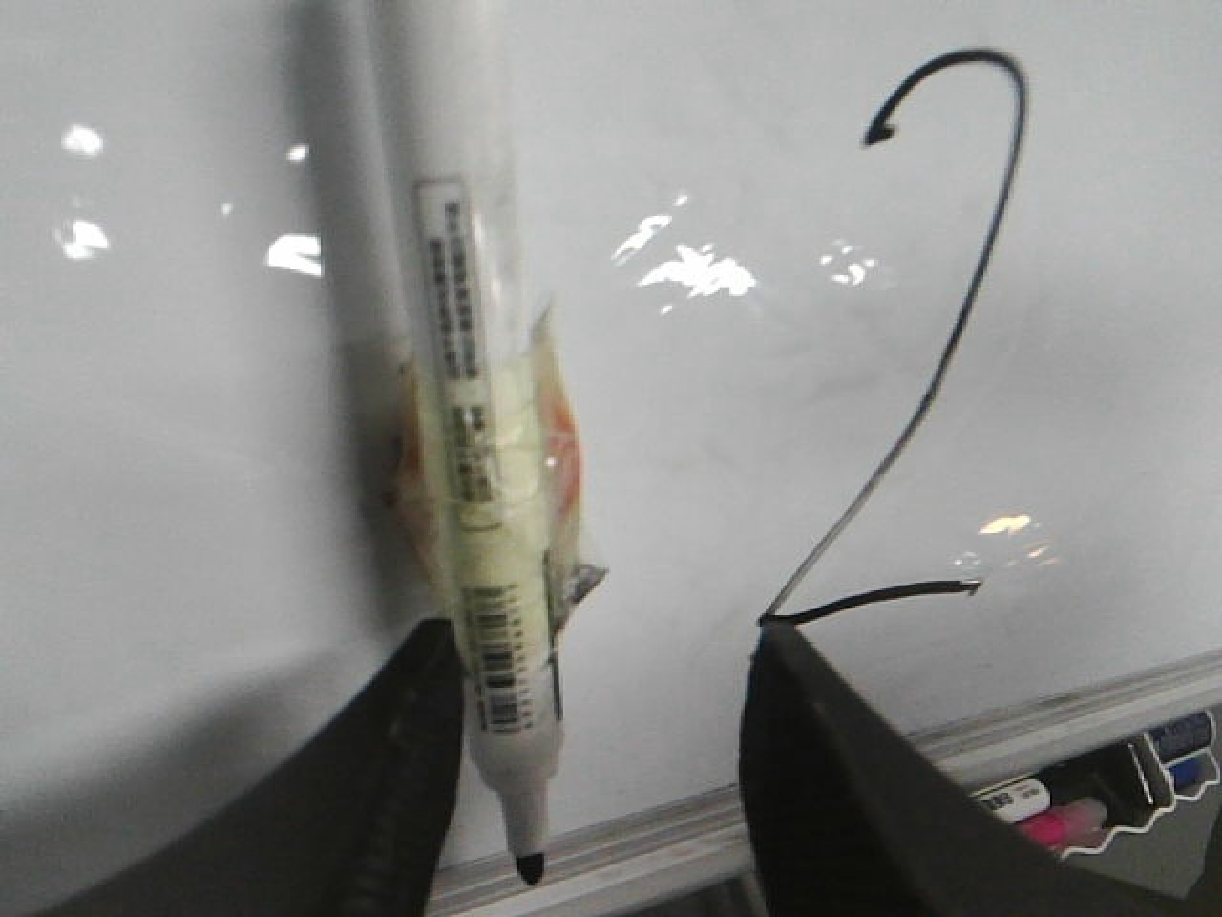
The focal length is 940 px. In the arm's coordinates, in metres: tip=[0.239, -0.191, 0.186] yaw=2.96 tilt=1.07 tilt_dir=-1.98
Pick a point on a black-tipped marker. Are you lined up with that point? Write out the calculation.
Black-tipped marker: at (527, 864)
Where the gripper would land if lowered straight down: (531, 753)
Error right in the image ≈ 0.015 m
Error up in the image ≈ -0.005 m
Image right, in the arm's axes = (cos(yaw), sin(yaw)) = (cos(2.96), sin(2.96)) = (-0.984, 0.181)
Image up, in the arm's axes = (-sin(yaw), cos(yaw)) = (-0.181, -0.984)
Move = error right · image right + error up · image up = 0.015 · (-0.984, 0.181) + (-0.005) · (-0.181, -0.984) = (-0.014, 0.008) m
Target = tip + move = (0.239, -0.191) + (-0.014, 0.008) = (0.225, -0.183) m
Distance to move = √((-0.014)² + 0.008²) = 0.016 m
Lined up (within 0.02 m)? 0.016 < 0.02, so yes
